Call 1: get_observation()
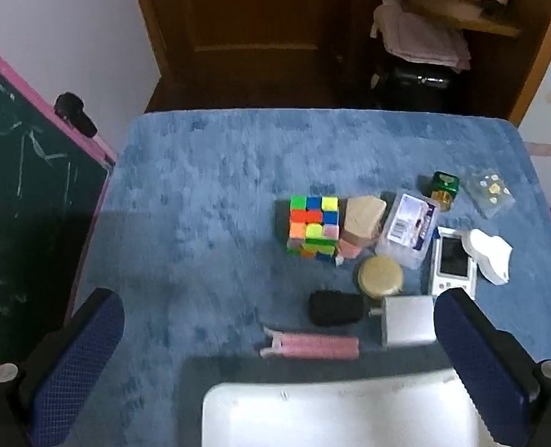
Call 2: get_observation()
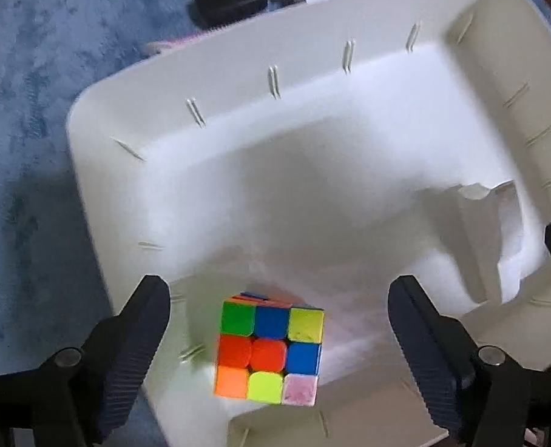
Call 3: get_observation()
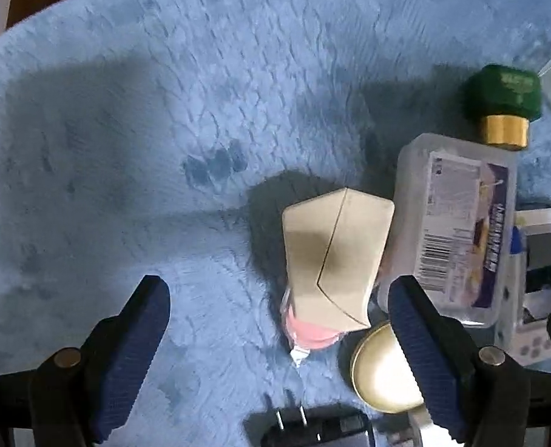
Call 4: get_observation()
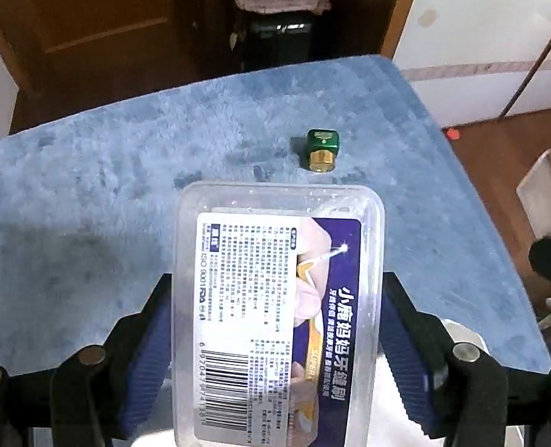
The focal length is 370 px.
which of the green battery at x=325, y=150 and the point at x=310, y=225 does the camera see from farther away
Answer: The green battery at x=325, y=150
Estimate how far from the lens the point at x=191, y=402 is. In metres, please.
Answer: Around 0.099 metres
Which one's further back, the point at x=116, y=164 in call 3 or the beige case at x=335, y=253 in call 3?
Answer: The point at x=116, y=164 in call 3
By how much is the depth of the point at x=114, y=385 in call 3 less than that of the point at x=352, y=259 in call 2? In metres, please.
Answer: 0.169 metres
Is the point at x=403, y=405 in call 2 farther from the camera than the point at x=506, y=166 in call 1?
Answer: No
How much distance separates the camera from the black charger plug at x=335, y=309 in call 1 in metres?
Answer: Around 0.392 metres
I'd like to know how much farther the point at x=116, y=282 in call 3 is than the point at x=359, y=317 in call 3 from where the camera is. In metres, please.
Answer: Around 0.046 metres
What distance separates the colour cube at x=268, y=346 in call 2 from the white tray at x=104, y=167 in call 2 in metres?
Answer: Around 0.138 metres
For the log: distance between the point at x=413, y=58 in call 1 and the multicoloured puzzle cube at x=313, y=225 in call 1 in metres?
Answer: Around 0.799 metres
